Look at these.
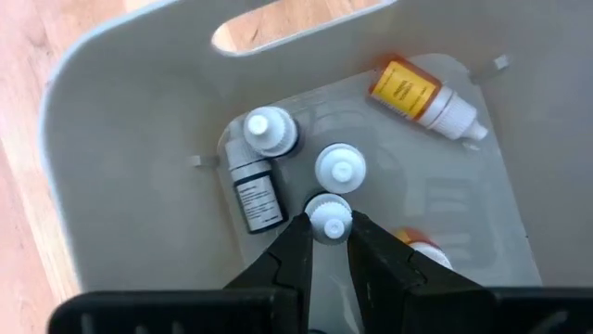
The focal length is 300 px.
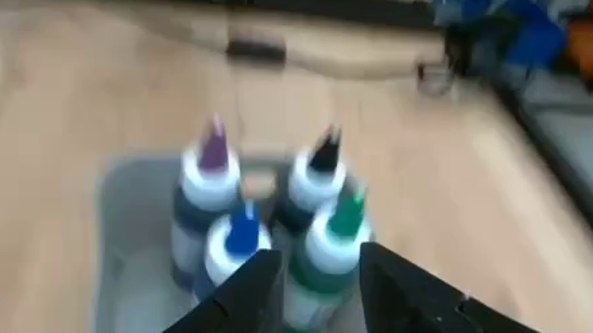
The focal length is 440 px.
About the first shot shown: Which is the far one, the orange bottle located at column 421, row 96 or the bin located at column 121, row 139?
The orange bottle.
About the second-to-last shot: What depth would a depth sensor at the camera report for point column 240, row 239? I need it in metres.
Approximately 0.139 meters.
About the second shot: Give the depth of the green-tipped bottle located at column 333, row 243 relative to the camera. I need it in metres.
Approximately 0.193 meters.
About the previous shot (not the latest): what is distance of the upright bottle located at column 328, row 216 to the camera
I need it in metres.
Approximately 0.095 meters.
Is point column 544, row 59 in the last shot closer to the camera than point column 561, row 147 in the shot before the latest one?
No.
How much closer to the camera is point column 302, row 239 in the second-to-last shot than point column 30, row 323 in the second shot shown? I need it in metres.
0.147 meters.
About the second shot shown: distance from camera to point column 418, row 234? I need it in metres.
Approximately 0.341 meters.
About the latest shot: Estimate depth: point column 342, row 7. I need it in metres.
Approximately 0.545 meters.
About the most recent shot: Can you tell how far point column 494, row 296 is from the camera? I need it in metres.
Approximately 0.317 meters.
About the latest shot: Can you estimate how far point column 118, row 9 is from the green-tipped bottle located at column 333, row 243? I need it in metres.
Approximately 0.393 meters.
